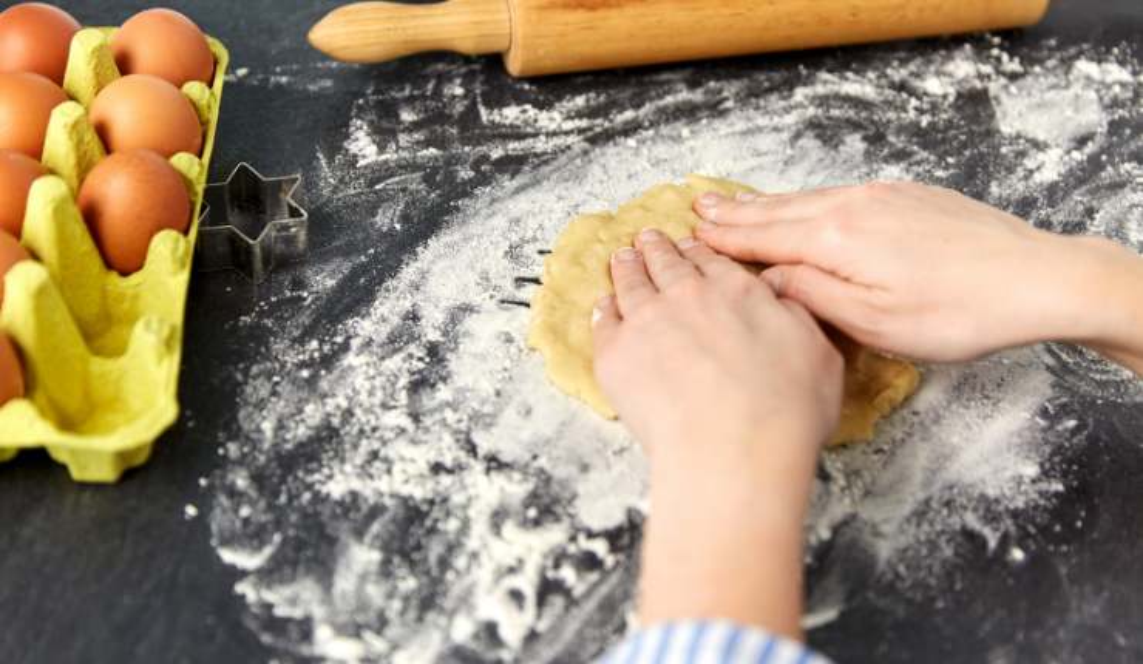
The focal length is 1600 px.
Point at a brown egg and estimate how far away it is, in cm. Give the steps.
Position in the image: (132, 206)
Edge pixels: (107, 266), (155, 153)
Span in the image = √((155 − 107)² + (266 − 153)²) = 123 px
Physical span ≈ 5.5 cm
Distance from the camera = focal length × physical span / span in the image = 1600 × 5.5 / 123 = 71.5 cm
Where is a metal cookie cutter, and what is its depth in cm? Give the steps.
Position in the image: (250, 224)
Edge pixels: (196, 261), (300, 181)
Span in the image = √((300 − 196)² + (261 − 181)²) = 131 px
Physical span ≈ 6.5 cm
Distance from the camera = focal length × physical span / span in the image = 1600 × 6.5 / 131 = 79.4 cm
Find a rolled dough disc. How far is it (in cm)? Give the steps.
Position in the image: (593, 283)
Edge pixels: (544, 261), (912, 391)
Span in the image = √((912 − 544)² + (391 − 261)²) = 390 px
Physical span ≈ 18.1 cm
Distance from the camera = focal length × physical span / span in the image = 1600 × 18.1 / 390 = 74.3 cm
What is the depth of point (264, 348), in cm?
74.4
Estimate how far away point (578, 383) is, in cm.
71.4
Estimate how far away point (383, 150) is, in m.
0.871
